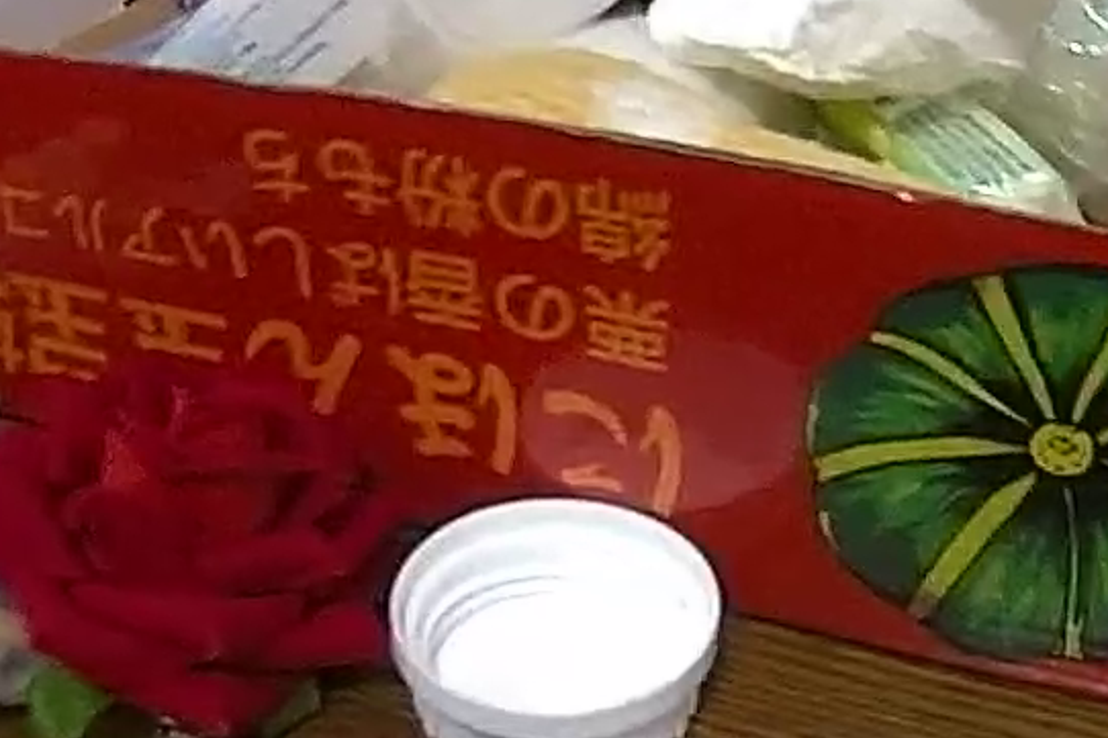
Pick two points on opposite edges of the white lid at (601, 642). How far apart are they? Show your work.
Real size ~ 4.0 cm
Endpoints: (393, 642), (718, 642)
Apparent size = 718 - 393 = 325 px
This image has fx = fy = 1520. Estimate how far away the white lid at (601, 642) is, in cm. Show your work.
Distance from the camera = focal length * real size / apparent size = 1520 * 4.0 / 325 = 18.7 cm
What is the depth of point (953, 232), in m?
0.17
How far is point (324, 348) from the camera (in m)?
0.21
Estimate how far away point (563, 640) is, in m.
0.19
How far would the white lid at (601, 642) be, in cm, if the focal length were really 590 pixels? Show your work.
Distance from the camera = focal length * real size / apparent size = 590 * 4.0 / 325 = 7.3 cm
